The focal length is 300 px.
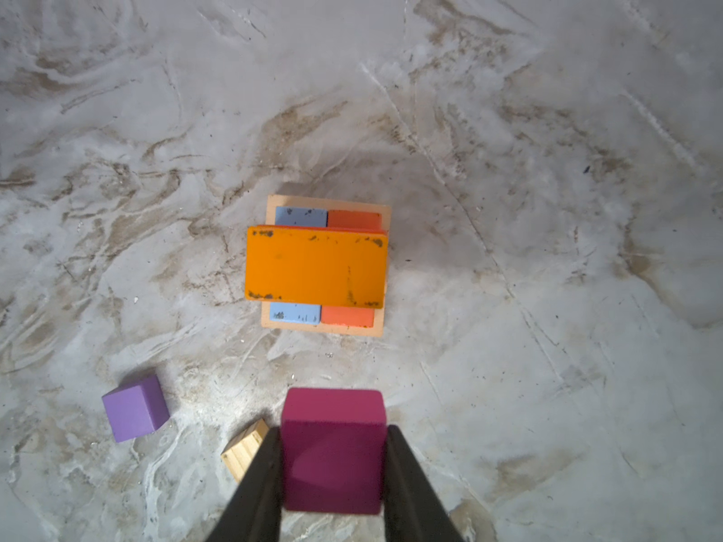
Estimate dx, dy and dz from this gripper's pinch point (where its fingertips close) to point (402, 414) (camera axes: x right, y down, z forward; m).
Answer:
(0.036, 0.039, 0.110)

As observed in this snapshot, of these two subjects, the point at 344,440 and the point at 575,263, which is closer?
the point at 344,440

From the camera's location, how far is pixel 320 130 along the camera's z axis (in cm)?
19.1

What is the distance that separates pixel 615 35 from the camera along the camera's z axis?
0.650 feet

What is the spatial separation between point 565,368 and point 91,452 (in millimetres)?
322

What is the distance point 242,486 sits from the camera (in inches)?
2.66

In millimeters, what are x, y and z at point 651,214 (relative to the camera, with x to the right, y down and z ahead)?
(178, -33, 206)

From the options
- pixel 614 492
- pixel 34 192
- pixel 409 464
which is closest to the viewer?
pixel 409 464

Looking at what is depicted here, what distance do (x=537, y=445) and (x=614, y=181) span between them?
164mm

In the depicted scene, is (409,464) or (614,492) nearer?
(409,464)

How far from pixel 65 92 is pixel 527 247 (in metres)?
0.31

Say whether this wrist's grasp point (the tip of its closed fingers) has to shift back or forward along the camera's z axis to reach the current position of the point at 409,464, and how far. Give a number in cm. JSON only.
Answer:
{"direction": "back", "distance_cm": 1.7}

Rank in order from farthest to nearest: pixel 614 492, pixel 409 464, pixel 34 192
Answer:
1. pixel 614 492
2. pixel 34 192
3. pixel 409 464

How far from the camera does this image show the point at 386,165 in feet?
0.64

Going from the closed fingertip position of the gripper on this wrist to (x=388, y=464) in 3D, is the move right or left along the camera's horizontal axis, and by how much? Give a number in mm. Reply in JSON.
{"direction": "right", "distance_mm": 17}

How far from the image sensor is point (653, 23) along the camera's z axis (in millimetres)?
199

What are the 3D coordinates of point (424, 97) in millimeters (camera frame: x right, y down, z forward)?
(38, -101, 194)

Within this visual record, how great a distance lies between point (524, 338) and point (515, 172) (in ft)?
0.32

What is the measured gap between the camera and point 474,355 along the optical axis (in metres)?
0.20

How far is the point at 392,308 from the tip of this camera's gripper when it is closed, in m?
0.11

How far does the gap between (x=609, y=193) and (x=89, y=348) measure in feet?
1.15

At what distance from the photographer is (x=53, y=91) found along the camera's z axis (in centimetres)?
18.0

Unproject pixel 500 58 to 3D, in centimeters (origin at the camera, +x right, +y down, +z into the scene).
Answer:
(8.4, -12.2, 19.5)

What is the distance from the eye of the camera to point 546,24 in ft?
0.64

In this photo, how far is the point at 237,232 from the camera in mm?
192

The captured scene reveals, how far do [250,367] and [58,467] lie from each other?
154 mm
